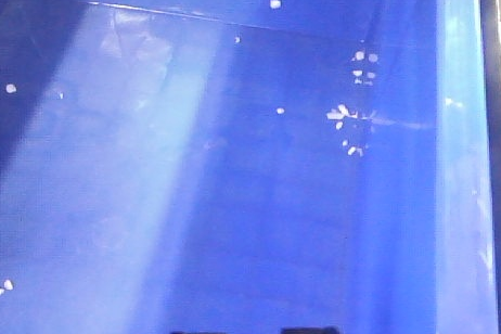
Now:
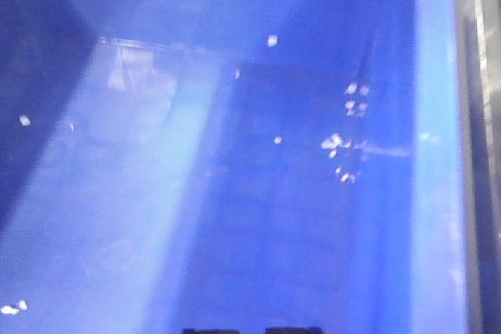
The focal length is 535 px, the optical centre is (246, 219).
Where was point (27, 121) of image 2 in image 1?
[13, 89]
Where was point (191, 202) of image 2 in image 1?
[188, 176]
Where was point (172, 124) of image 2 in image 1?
[168, 93]
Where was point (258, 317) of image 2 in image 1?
[260, 299]
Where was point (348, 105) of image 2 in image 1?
[356, 74]
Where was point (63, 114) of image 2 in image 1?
[51, 82]
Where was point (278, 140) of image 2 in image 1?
[280, 111]
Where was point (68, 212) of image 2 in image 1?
[57, 186]
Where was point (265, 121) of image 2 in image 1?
[267, 91]
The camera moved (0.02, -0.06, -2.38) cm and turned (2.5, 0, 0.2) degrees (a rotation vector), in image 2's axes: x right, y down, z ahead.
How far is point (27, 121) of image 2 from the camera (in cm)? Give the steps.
In image 1: (13, 89)
Lens distortion: small
With the camera's turn undone = (13, 89) rotated by (-2.5, 0, -0.2) degrees = (15, 114)
Parallax in x = 15 − 27 = -12 px
Pixels from centre = 15 − 246 = -231 px
Depth = (focal length × move right − pixels from centre × move ahead) / parallax = (535 × 0.02 − (-231) × (-2.38)) / (-12) = (10.7 − 549.78) / (-12) = -539.08 / (-12) = 44.9 cm
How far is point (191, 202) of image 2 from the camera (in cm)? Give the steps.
In image 1: (188, 176)
Lens distortion: small
With the camera's turn undone = (188, 176) rotated by (-2.5, 0, -0.2) degrees = (188, 200)
Parallax in x = 188 − 191 = -3 px, too small to triangulate
Depth ≈ 41.1 cm
